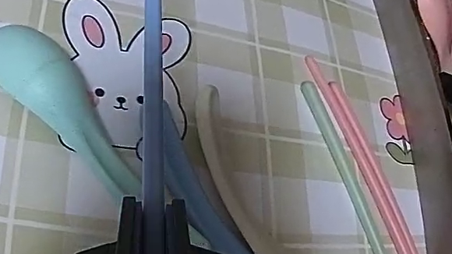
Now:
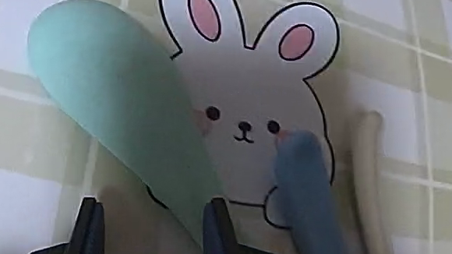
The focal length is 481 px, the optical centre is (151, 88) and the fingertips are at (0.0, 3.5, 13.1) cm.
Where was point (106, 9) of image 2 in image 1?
[30, 32]
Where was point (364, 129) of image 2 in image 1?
[203, 98]
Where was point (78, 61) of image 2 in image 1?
[12, 62]
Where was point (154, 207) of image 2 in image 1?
[64, 149]
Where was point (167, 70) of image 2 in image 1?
[68, 65]
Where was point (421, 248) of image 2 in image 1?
[262, 181]
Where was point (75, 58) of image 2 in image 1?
[11, 60]
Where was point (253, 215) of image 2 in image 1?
[129, 154]
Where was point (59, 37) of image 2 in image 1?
[2, 50]
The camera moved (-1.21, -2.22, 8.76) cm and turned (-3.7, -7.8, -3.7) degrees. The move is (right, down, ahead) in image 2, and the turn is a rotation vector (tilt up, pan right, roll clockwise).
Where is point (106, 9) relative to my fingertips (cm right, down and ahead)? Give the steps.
In image 1: (30, 32)
Lens distortion: too large to triangulate
Depth by eye ≈ 15.0 cm
Right of the camera = (x - centre x) × depth / focal length = (106 - 151) × 15.0 / 481 = -1.4 cm
Down from the camera = (y - centre y) × depth / focal length = (9 - 88) × 15.0 / 481 = -2.5 cm
From the fingertips = (right, down, depth) - fingertips = (-1.4, -2.5, 15.0) - (0.0, 3.5, 13.1) = (-1.4, -6.0, 1.9) cm
Would closing now pinch that exact spot? no
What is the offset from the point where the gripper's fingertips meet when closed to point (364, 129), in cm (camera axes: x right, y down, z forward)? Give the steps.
In image 1: (203, 98)
Lens distortion: too large to triangulate
Depth by eye ≈ 16.6 cm
Right of the camera ≈ 7.9 cm
Down from the camera ≈ 1.5 cm
From the fingertips = (right, down, depth) - fingertips = (7.9, 1.5, 16.6) - (0.0, 3.5, 13.1) = (7.9, -2.0, 3.5) cm
Would closing now pinch that exact spot? no
